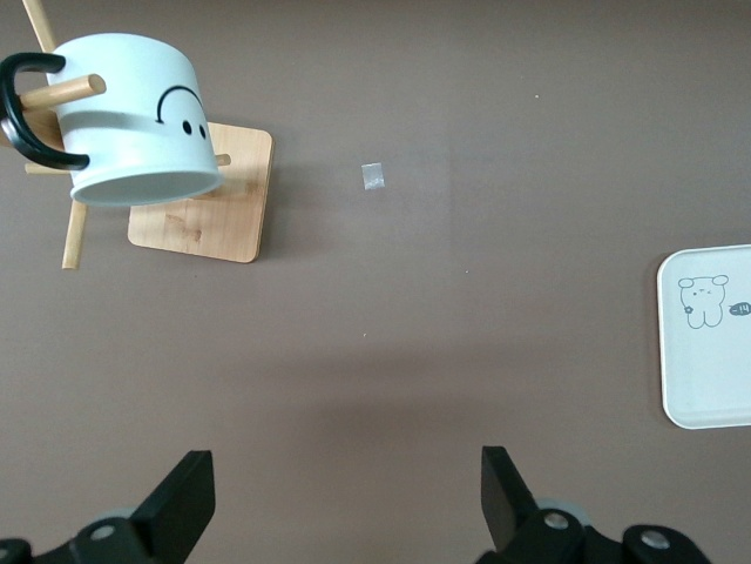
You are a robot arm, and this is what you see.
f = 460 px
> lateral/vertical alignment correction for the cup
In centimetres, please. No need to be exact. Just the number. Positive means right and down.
(-13, -14)
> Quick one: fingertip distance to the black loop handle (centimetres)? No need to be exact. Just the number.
23
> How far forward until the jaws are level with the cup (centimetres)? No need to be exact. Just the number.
11
